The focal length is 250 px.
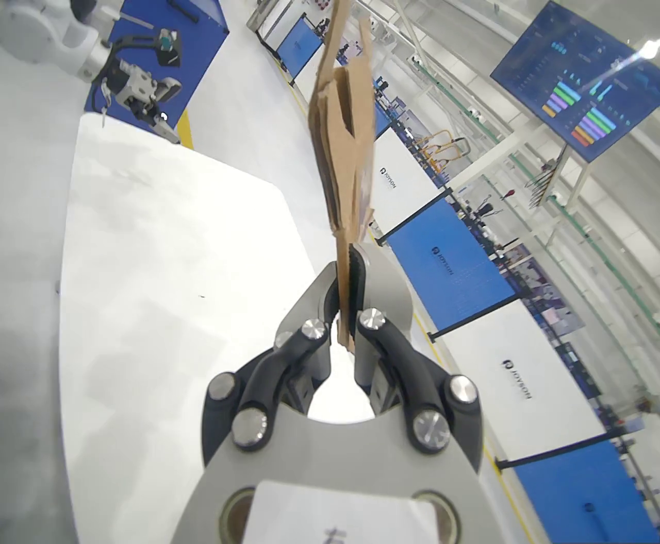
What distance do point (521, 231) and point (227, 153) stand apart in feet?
15.07

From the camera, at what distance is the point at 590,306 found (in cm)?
381.7

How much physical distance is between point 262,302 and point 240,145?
2.34 meters

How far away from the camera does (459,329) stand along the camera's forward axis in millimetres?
2827

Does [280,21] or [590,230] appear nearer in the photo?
[590,230]

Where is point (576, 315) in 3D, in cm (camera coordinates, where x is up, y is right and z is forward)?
(-90.3, 379.5, 388.3)

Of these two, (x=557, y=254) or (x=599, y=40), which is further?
(x=557, y=254)

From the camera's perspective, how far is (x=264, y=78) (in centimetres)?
445.3

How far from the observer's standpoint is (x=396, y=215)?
11.539 ft

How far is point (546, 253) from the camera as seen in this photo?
4176 millimetres

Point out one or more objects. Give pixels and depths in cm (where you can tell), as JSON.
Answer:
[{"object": "desk", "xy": [155, 268], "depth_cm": 45.4}, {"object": "carton", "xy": [345, 150]}]

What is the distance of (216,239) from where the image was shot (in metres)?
0.62

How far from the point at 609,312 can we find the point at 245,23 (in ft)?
29.19

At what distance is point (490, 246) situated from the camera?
111.44 inches

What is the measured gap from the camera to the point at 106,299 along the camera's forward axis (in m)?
0.36

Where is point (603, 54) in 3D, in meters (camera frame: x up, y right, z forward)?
(1.988, 2.551, 2.161)

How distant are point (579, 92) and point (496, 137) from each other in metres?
1.28

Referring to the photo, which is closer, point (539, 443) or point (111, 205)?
point (111, 205)
